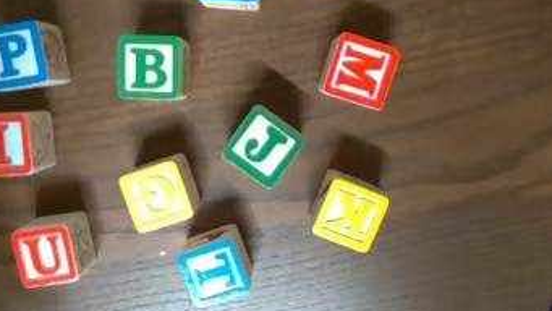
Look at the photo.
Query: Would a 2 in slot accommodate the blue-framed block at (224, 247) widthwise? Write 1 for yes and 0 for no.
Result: 1
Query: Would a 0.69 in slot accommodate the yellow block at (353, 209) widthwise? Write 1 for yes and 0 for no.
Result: 0
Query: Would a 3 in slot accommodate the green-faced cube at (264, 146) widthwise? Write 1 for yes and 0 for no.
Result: 1
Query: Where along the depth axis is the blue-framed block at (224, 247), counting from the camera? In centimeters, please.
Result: 26.4 cm
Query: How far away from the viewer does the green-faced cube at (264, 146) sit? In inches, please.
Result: 10.1 in
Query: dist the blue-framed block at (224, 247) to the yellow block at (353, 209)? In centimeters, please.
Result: 6.7 cm
